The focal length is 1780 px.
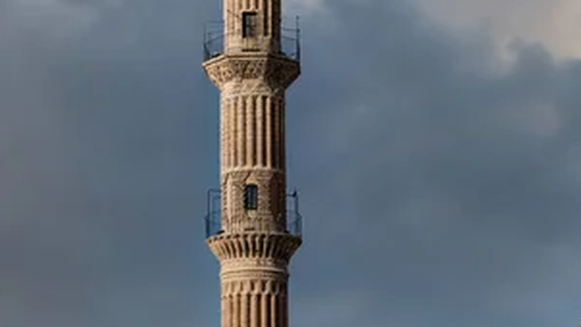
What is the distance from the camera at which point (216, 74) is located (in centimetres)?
4202

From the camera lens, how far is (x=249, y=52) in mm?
41368

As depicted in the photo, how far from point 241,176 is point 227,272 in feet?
7.40

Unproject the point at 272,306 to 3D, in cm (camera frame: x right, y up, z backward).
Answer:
(-42, -327, -4064)

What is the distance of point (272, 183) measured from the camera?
41.2m

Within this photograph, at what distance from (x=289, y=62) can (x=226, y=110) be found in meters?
1.87

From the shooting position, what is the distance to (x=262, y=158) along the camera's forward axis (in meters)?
41.2

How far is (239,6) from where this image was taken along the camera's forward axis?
42.2 metres

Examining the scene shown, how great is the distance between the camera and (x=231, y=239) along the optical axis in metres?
40.6

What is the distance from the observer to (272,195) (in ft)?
135

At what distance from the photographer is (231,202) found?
41.1 meters

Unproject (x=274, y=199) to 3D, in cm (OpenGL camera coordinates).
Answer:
(-38, -82, -4111)

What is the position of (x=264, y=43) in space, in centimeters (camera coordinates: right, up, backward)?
(-61, 282, -4171)

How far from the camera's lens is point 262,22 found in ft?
138

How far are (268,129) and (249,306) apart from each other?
4.14m

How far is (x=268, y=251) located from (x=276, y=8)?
5962mm
